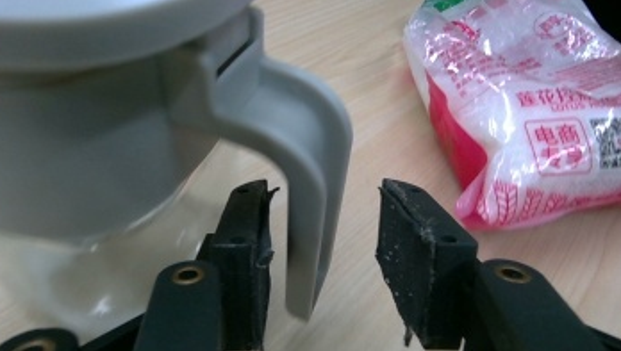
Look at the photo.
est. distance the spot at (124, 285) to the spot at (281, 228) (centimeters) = 6.8
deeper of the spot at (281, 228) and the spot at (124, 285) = spot at (281, 228)
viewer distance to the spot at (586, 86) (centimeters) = 18.1
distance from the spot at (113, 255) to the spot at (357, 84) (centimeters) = 17.8
